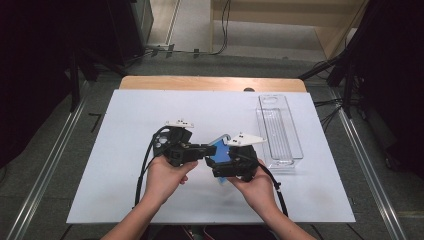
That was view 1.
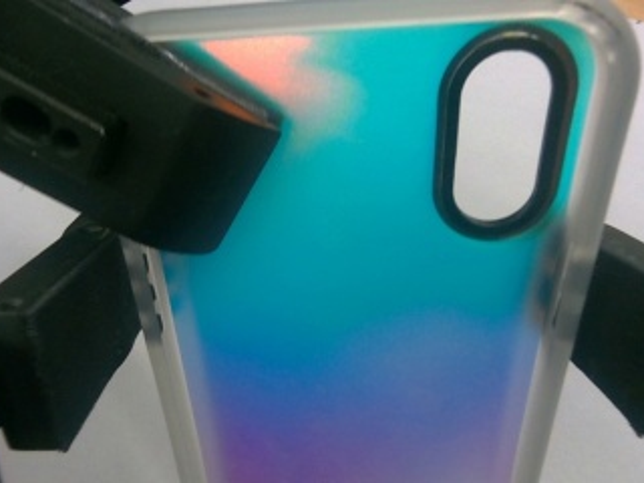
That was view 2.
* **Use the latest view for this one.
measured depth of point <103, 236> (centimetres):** 7.3
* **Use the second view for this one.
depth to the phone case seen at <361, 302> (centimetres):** 8.1
